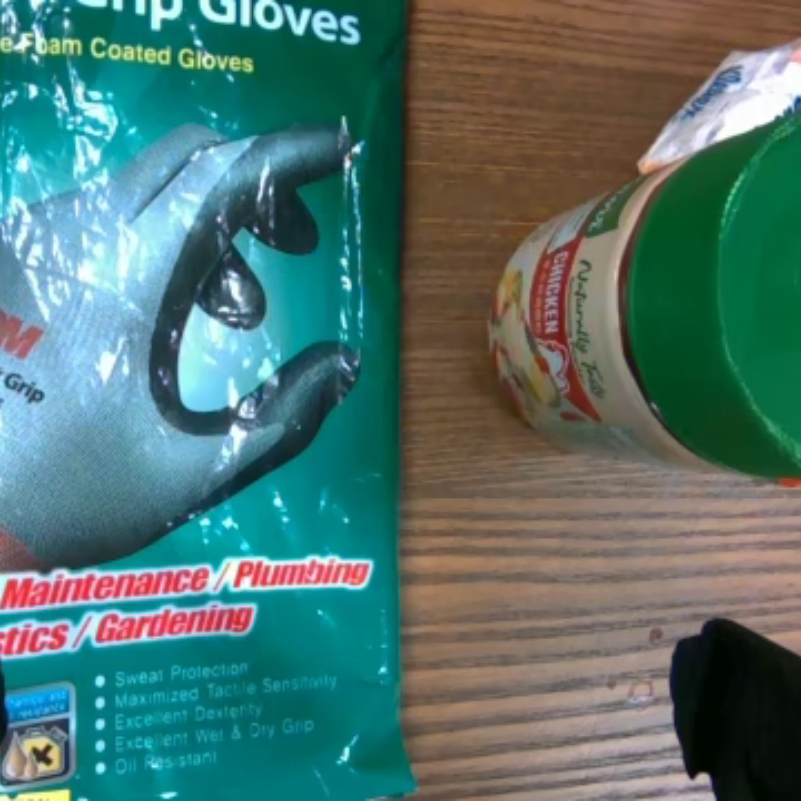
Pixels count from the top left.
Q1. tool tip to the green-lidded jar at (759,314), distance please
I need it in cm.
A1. 8.5 cm.

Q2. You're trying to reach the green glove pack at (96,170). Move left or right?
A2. Left.

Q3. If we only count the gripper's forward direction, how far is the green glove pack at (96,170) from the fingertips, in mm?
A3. 90 mm.

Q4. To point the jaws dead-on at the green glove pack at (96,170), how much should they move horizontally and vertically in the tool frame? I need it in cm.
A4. 5.4 cm to the left / 4.9 cm up.

